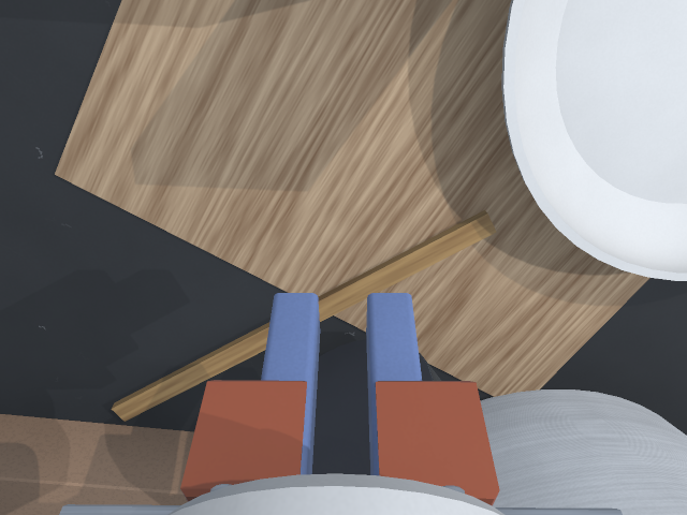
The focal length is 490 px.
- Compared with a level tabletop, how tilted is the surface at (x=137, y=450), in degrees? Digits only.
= 90
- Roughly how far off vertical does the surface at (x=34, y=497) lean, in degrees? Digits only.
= 90
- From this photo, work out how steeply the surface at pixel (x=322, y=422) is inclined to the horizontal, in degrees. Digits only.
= 90
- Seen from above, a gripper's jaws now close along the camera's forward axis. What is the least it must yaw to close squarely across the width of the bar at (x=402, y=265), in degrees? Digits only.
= 30
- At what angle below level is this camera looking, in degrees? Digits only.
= 64
